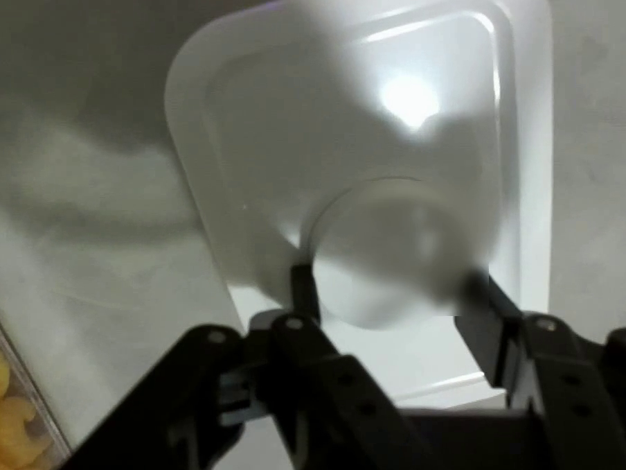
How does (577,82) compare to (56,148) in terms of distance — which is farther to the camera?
(577,82)

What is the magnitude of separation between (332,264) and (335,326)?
43 millimetres

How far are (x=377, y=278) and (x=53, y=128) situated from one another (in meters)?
0.15

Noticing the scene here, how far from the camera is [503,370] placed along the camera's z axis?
0.14m

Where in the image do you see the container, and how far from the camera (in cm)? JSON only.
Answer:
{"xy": [24, 377], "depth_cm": 24.6}

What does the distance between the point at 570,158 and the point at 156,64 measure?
19.7cm

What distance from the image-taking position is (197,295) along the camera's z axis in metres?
0.25

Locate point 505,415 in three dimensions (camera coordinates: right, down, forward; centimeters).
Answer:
(3.6, 3.4, 9.6)

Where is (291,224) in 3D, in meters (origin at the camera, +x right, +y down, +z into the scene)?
(-0.007, -0.003, 0.156)

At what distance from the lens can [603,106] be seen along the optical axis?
243 mm

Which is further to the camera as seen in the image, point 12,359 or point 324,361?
point 12,359

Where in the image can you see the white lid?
[361,144]

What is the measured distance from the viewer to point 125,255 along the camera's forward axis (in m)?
0.23

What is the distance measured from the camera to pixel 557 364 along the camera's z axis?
0.334 feet

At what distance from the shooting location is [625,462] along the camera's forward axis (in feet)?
0.24

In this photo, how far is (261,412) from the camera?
0.391 ft

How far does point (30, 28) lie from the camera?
19.8cm

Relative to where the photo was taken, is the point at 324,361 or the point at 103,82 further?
the point at 103,82

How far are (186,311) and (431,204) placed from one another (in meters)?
0.15

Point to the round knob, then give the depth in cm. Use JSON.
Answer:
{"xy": [395, 249], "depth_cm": 14.9}
